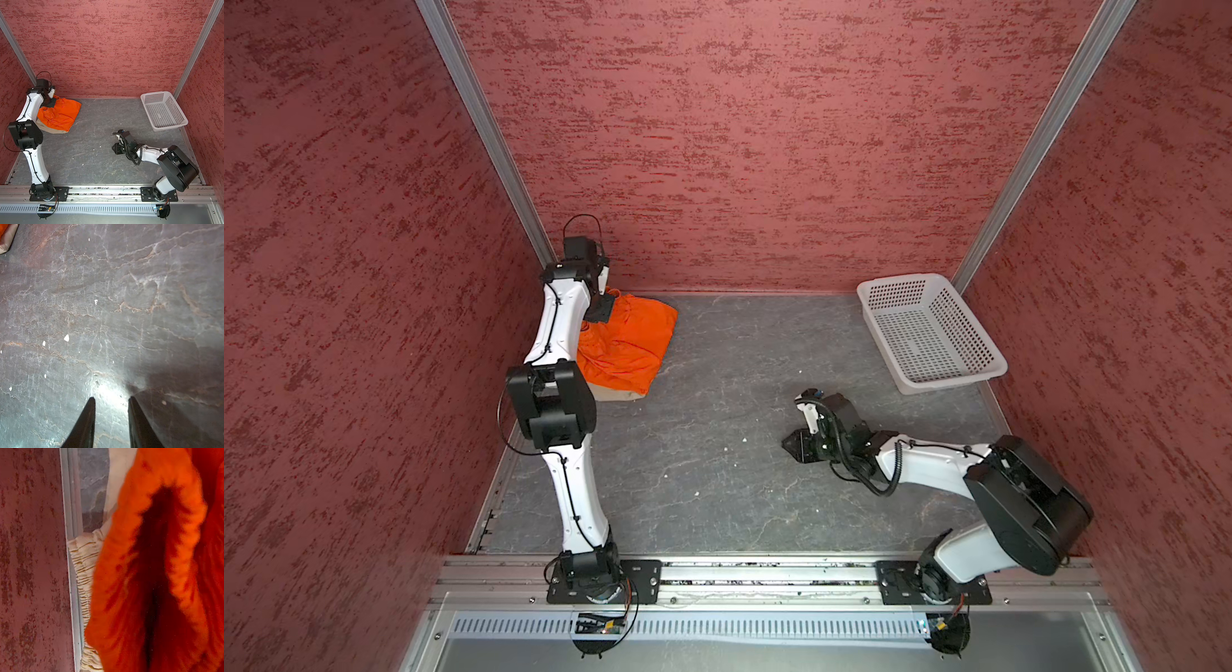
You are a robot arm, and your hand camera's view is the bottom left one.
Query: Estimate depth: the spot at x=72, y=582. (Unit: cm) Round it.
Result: 38 cm
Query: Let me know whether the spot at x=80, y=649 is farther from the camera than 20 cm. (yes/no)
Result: Yes
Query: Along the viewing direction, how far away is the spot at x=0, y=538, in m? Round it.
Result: 0.29 m
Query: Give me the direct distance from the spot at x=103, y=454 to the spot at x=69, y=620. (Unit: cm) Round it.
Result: 22 cm
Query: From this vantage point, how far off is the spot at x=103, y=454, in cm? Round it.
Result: 29 cm
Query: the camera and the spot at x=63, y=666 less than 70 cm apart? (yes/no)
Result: Yes
